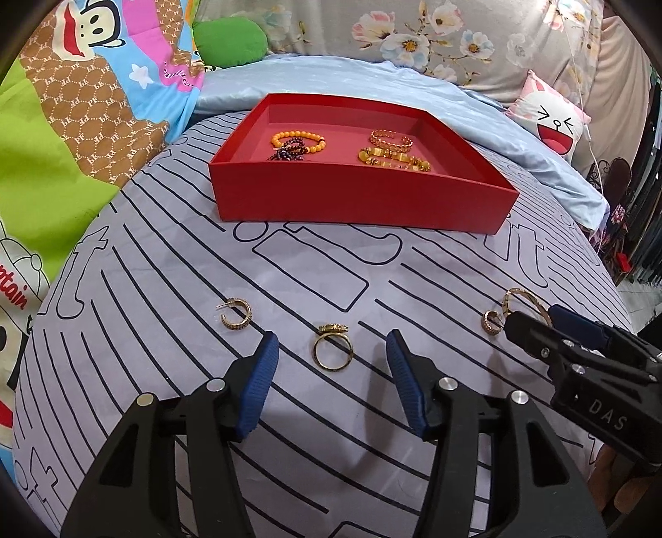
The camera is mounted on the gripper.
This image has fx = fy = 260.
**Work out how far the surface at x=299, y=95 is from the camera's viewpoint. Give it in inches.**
11.7 inches

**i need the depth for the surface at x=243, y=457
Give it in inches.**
3.4 inches

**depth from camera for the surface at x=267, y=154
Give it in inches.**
9.9 inches

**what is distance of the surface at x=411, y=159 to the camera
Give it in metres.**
0.270 metres

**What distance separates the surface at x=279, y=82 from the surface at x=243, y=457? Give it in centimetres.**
56.1 centimetres

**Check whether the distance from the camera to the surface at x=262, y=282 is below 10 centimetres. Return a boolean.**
false

